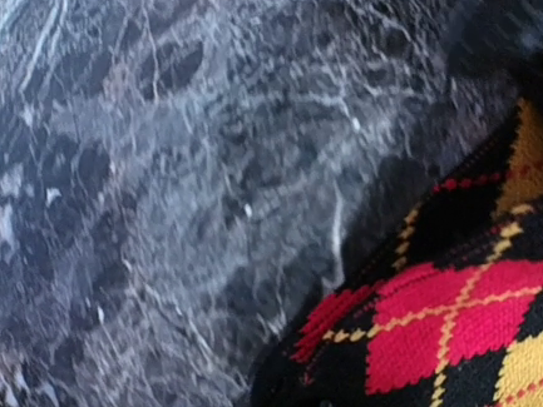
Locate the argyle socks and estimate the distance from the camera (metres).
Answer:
[507,346], 0.086 metres

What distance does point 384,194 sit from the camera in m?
0.100

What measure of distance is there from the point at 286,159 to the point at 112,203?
0.047 metres

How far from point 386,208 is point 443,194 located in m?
0.014

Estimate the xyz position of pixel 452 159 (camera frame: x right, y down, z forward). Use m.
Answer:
(0.044, -0.011, 0.098)

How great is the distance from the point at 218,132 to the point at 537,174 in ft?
0.259

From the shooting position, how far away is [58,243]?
0.363 ft

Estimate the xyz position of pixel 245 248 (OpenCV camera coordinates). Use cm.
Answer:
(-0.6, 1.1, 10.4)

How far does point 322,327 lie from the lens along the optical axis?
9.7 cm

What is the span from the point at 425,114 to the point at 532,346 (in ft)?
0.205

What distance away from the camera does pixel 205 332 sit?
0.106 meters

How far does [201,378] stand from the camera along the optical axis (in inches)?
4.19

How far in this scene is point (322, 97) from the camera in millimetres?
101

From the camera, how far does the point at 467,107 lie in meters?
0.097

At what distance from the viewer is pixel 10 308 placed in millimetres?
113
